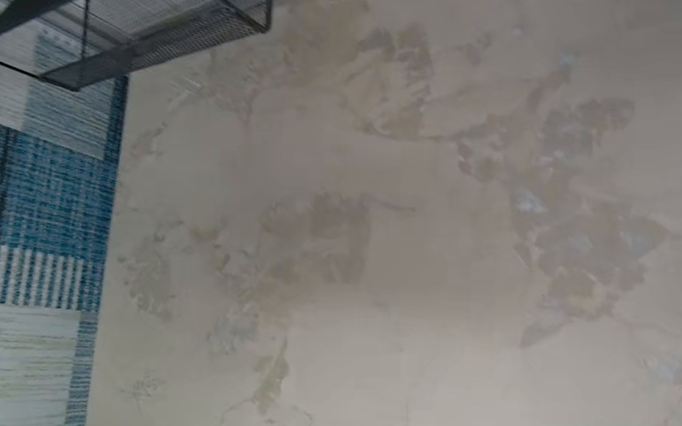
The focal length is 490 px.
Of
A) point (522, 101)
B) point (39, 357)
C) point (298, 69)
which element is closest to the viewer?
point (522, 101)

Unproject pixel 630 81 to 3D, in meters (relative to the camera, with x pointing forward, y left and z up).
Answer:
(0.338, -0.199, 0.083)

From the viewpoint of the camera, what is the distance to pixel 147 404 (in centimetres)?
57.1

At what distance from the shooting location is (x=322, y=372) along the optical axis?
43.5 cm

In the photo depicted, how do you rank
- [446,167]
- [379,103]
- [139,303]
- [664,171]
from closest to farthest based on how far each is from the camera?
[664,171] < [446,167] < [379,103] < [139,303]

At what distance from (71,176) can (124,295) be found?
19.9 centimetres

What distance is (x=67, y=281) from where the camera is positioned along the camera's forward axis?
71.1 cm

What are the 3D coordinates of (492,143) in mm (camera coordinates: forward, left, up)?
(388, -119, 49)

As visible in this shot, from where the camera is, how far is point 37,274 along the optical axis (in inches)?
26.78

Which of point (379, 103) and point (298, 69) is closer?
point (379, 103)

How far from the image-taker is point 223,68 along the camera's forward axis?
61.4 cm

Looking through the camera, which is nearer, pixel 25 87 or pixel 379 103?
pixel 379 103

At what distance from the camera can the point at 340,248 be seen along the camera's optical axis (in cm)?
45.3

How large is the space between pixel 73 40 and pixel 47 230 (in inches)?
9.83

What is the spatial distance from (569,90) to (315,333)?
0.282 metres

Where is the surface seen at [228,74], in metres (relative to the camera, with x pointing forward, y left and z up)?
(0.608, 0.129, 0.147)

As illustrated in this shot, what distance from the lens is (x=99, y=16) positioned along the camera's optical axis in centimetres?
70.2

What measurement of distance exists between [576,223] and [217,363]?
0.374 metres

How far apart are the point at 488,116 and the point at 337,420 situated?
269 mm

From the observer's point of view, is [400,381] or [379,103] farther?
[379,103]

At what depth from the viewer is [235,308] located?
51.7 centimetres

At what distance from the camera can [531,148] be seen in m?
0.369

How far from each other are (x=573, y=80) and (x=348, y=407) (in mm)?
300
